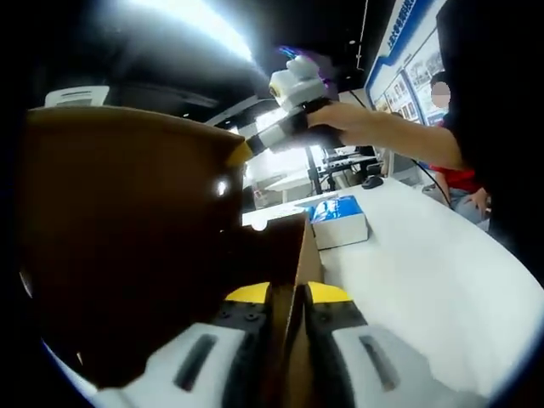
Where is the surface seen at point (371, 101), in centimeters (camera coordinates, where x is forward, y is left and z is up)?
(375.0, -229.2, 274.9)

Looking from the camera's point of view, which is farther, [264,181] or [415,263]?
[264,181]

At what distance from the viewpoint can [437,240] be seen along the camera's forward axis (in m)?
0.21

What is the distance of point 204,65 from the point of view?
208.2 centimetres

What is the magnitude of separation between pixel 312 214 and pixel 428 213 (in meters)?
0.26

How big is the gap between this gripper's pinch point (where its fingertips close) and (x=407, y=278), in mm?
170

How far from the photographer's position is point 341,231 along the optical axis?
1.028 ft

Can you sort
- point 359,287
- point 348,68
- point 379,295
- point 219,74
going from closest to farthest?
point 379,295 → point 359,287 → point 219,74 → point 348,68

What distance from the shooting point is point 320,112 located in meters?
0.23

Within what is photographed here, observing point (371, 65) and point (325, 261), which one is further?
point (371, 65)

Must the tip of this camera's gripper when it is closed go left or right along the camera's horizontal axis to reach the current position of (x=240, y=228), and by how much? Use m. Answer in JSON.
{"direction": "left", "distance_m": 0.066}

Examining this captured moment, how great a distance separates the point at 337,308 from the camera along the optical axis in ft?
0.26

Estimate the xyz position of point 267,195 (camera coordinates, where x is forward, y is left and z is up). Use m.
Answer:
(4.600, 0.406, 0.299)

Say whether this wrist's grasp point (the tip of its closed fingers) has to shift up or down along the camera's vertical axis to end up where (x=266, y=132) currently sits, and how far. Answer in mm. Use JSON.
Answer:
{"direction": "up", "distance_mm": 153}

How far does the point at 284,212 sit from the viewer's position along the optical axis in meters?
0.72

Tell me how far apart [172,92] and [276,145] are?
346.3 cm

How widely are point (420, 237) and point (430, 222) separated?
63mm

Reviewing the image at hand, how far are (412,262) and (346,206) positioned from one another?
174 mm

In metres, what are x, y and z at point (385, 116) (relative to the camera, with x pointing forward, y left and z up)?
(0.217, -0.154, 0.137)

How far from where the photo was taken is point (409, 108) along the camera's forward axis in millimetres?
2192

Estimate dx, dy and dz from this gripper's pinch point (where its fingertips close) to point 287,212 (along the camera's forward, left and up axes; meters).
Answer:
(0.562, -0.019, 0.027)

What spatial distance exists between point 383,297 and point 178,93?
3776mm

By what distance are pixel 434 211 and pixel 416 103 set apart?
9.573 feet

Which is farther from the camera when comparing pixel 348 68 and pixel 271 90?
pixel 348 68

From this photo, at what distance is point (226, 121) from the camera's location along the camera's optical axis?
4.38 m

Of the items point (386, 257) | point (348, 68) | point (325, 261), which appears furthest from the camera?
point (348, 68)

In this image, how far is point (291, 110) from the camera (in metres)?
0.23
